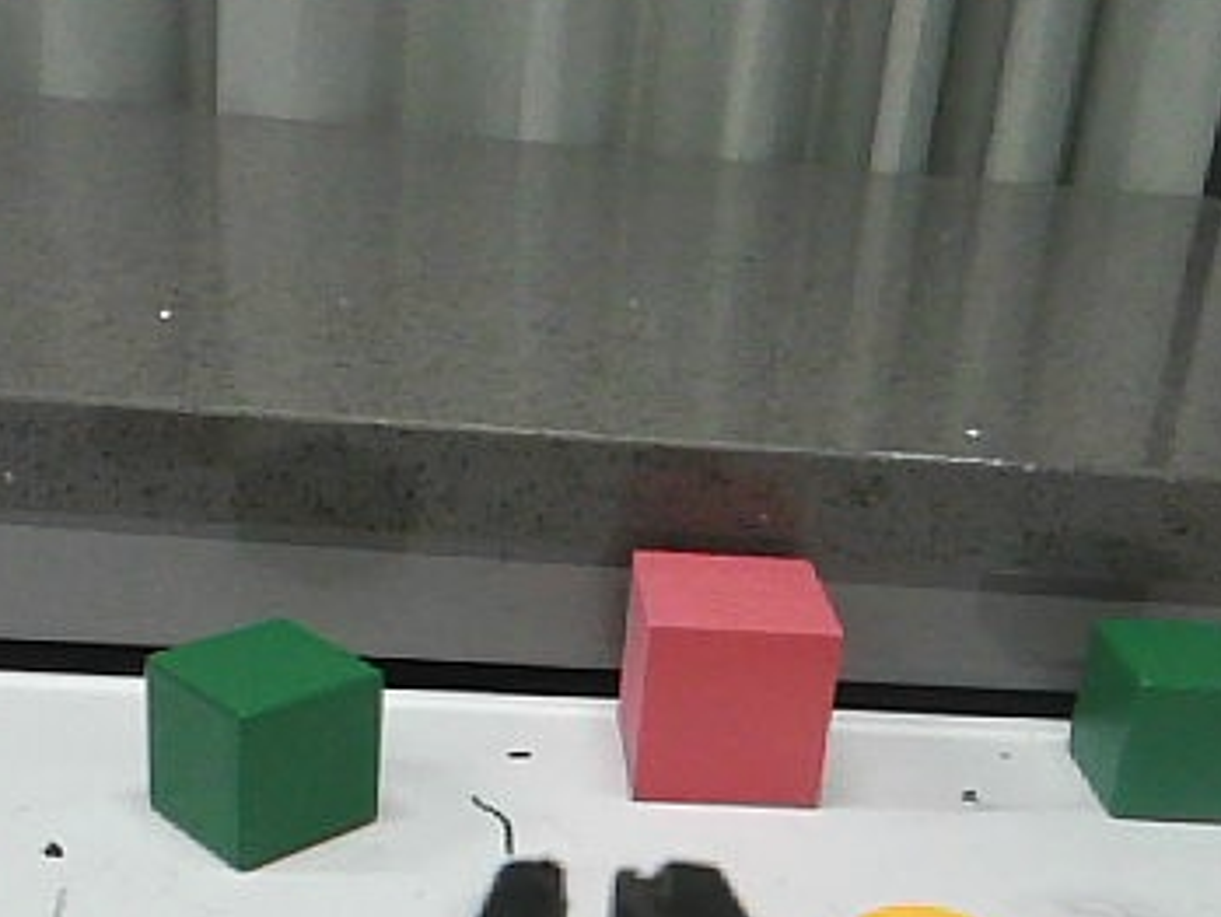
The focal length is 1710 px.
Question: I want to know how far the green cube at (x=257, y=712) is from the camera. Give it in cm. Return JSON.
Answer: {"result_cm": 46.2}

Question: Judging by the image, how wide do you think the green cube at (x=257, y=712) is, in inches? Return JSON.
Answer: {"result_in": 2.6}

